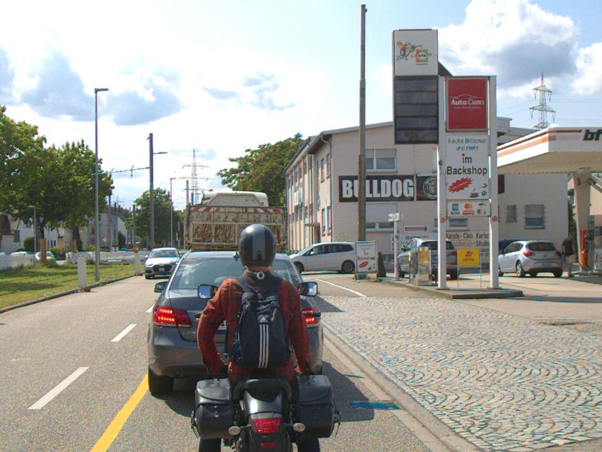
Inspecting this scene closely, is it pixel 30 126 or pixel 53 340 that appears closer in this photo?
pixel 53 340

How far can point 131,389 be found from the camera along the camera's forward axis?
381 inches

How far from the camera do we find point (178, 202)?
72.5 ft

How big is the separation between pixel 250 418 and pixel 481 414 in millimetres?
3598

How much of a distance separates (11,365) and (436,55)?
17.9m

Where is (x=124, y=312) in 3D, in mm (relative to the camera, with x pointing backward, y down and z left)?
(-20197, 1893, 4055)

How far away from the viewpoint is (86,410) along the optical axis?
27.5ft

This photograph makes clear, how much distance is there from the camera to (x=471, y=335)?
14456mm

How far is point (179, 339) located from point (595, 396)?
4089mm

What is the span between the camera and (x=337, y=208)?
1990 inches

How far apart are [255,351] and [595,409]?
14.3 feet

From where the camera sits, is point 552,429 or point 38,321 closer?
point 552,429

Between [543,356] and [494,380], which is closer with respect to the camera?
[494,380]

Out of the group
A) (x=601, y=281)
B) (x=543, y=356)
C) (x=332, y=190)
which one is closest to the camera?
(x=543, y=356)

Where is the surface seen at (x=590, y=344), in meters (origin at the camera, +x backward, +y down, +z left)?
(-12.85, 1.61, -4.12)

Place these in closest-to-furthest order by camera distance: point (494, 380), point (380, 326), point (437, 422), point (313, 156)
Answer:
point (437, 422) → point (494, 380) → point (380, 326) → point (313, 156)

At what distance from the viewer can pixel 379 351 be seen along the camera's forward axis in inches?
509

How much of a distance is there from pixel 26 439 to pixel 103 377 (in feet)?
11.4

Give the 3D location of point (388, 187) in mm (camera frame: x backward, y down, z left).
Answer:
(-50785, -2059, -4941)

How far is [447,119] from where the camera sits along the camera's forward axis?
26620 mm

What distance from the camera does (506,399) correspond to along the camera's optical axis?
28.9 ft

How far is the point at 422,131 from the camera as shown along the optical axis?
87.0 ft

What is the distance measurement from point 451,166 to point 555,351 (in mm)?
14883
